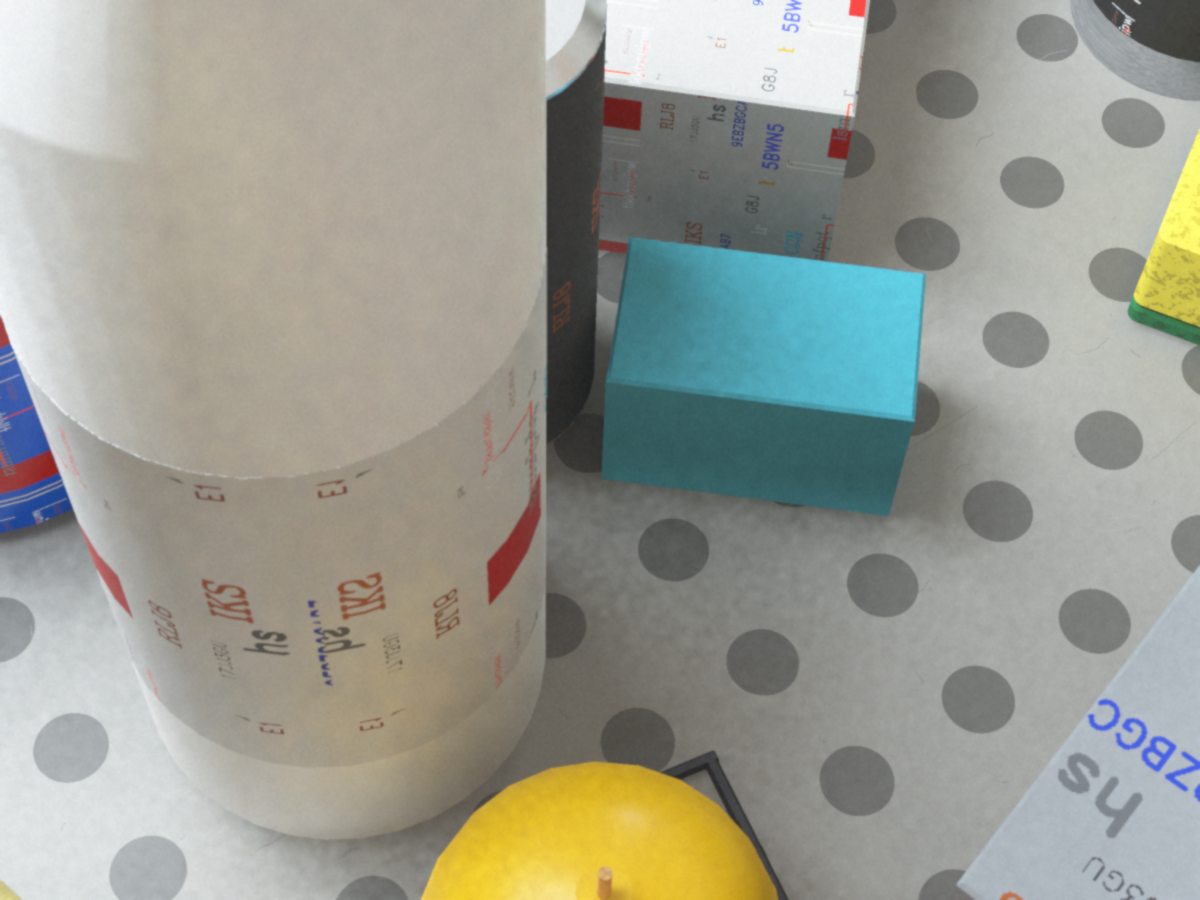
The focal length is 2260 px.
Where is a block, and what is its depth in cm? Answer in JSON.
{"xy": [762, 376], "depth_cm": 48.3}
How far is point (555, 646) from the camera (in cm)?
49.9
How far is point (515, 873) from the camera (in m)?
0.408
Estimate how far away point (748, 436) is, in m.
0.494
